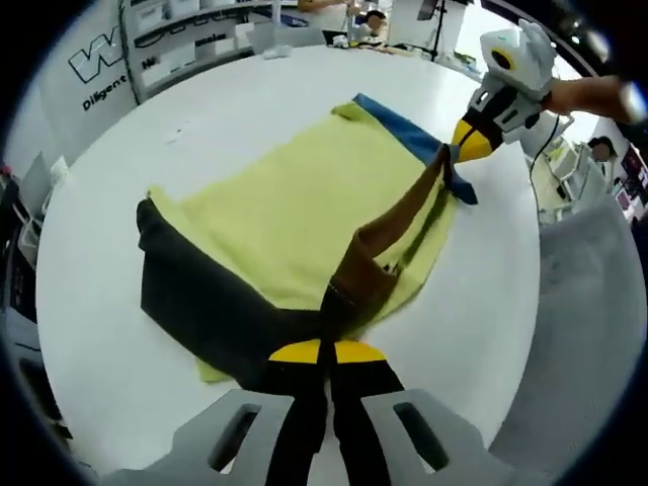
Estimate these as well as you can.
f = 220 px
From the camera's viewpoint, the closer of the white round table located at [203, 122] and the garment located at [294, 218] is the garment.
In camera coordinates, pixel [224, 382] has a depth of 111 millimetres.
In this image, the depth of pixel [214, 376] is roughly 109 millimetres.
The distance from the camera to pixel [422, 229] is 176 millimetres.
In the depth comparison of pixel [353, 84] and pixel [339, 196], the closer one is pixel [339, 196].
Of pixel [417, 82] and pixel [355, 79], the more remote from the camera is pixel [417, 82].
